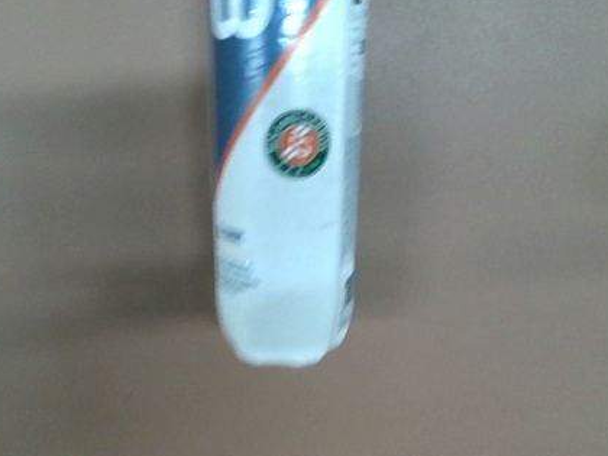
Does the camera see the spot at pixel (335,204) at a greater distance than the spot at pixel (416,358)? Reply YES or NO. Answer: NO.
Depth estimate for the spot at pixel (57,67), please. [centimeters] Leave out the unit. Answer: 31.2
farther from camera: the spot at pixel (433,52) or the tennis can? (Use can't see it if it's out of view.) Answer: spot at pixel (433,52)
